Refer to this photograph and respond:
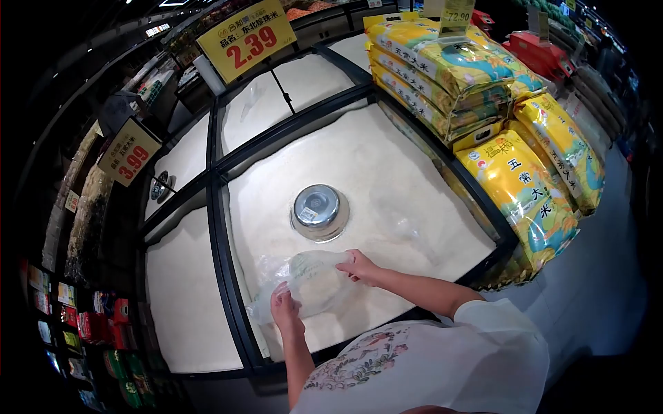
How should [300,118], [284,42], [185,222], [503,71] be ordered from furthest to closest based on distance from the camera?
1. [185,222]
2. [300,118]
3. [284,42]
4. [503,71]

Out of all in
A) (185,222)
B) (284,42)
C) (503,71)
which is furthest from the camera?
(185,222)

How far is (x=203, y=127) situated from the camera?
1.220m

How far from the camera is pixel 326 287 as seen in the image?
1.781 ft

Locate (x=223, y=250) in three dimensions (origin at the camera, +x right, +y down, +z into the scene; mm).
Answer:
(-374, 159, 609)

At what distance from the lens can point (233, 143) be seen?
940mm

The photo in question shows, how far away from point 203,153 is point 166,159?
49.5cm

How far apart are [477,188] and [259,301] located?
707 millimetres

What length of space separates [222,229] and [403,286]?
1.963 feet

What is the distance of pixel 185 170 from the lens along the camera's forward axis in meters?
1.070

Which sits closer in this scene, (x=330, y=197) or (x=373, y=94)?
(x=330, y=197)

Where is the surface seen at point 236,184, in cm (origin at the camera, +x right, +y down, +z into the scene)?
(-43.7, -7.1, 84.0)

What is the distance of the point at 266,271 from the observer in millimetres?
584

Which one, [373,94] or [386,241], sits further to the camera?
[373,94]

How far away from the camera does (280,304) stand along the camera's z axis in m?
0.392

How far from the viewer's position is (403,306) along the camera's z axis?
50.2 cm

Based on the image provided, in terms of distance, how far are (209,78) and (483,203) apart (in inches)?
64.99

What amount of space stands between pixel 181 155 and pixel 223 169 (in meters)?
0.724

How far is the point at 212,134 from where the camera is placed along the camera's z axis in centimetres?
91.4

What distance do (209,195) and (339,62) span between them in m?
0.961

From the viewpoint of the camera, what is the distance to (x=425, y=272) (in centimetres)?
53.0

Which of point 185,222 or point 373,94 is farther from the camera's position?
point 185,222

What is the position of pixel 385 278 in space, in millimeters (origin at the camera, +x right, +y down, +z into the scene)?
(103, 169, 439)
